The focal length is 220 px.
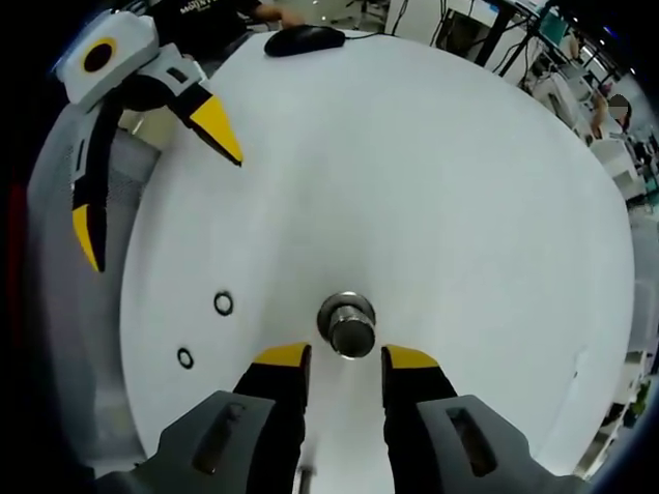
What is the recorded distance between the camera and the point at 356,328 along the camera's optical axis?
0.08m

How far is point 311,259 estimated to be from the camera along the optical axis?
0.15 meters

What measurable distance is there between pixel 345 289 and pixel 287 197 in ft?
0.27

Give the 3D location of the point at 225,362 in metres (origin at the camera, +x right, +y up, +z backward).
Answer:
(-0.082, -0.090, -0.141)

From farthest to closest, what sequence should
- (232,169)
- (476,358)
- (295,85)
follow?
1. (295,85)
2. (232,169)
3. (476,358)

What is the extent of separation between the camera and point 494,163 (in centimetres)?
16.9

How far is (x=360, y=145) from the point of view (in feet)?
0.57

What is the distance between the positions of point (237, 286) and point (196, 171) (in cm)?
12.0

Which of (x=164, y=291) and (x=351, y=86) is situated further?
(x=351, y=86)

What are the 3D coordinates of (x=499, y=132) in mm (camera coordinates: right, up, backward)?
(204, 142, -178)

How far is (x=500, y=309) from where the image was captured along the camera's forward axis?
0.465 ft

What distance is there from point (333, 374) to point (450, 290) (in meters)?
0.11

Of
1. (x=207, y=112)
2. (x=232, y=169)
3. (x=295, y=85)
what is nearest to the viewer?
(x=207, y=112)

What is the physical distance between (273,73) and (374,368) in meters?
0.32

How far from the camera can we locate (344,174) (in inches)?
6.58

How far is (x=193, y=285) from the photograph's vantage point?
6.03 inches

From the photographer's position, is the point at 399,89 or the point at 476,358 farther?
the point at 399,89

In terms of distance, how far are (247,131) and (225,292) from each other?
14.9 centimetres

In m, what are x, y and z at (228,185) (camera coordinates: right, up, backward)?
(-0.086, 0.052, -0.169)

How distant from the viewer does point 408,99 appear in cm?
18.5

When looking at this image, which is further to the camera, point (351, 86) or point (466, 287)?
point (351, 86)

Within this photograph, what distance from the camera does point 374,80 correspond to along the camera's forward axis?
19.2cm

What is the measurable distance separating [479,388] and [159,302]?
0.972 ft
